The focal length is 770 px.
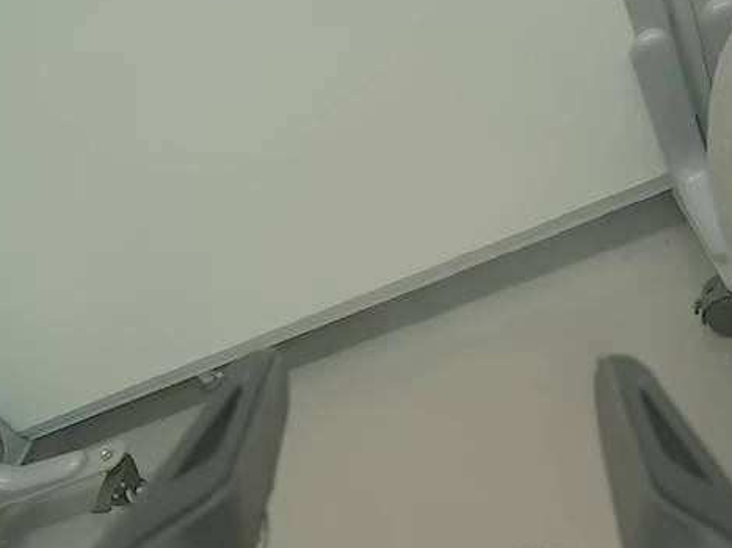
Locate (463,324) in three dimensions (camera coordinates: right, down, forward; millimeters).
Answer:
(117, 62, 919)

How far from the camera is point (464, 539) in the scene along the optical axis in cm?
67.6

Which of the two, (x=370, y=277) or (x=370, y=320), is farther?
(x=370, y=320)

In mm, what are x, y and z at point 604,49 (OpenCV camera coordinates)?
(232, -219, 749)

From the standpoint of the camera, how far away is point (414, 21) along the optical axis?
0.75 m

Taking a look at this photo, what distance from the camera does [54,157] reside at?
0.85m

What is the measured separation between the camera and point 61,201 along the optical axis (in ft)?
2.90

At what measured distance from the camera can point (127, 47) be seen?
780mm

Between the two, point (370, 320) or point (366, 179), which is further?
point (370, 320)

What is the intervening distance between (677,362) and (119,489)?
65.6cm

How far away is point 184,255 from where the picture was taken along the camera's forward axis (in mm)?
916

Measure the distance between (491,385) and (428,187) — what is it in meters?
0.23

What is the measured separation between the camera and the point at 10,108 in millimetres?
825

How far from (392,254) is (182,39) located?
319 millimetres

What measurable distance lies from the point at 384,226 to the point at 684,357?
1.153 feet

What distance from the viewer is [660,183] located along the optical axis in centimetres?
82.4

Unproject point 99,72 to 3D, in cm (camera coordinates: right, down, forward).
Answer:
(-26.7, -20.1, 79.7)

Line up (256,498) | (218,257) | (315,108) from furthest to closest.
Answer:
(218,257) > (315,108) > (256,498)

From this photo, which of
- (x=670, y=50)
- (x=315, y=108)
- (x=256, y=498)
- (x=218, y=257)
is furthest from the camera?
(x=218, y=257)

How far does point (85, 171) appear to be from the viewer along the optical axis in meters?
0.86

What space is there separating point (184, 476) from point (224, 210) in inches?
31.76

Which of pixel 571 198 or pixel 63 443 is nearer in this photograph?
pixel 571 198

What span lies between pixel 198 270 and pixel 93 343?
19.3 centimetres
